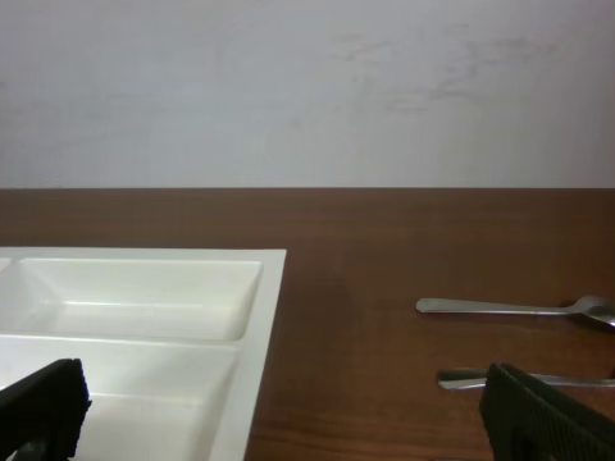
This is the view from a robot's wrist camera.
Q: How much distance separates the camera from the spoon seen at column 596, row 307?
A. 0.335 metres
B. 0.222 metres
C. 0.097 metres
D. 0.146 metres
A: A
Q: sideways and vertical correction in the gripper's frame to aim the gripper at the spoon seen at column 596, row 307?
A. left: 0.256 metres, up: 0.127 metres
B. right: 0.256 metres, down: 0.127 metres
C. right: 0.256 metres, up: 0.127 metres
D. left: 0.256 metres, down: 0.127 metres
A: B
